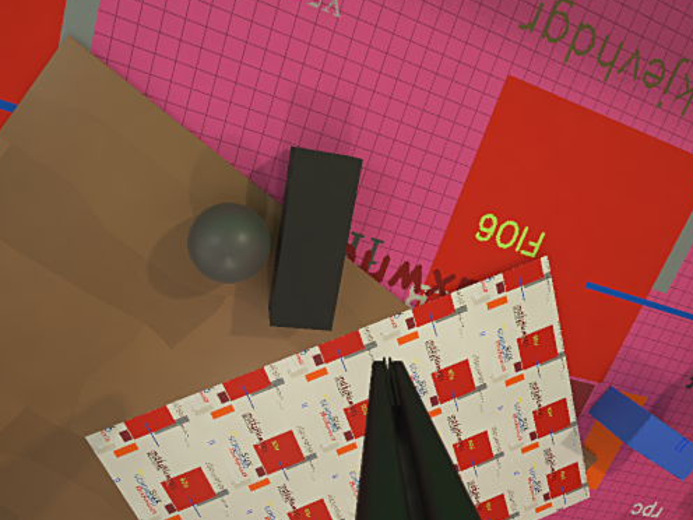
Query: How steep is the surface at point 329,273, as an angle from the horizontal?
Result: 0°
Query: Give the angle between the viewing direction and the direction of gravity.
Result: 21°
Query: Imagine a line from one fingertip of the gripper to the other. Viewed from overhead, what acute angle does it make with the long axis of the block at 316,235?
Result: 81°
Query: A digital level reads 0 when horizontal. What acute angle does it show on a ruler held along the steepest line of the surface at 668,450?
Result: 0°
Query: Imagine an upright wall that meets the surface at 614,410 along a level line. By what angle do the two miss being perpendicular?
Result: 90°
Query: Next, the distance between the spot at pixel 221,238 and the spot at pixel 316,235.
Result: 0.05 m
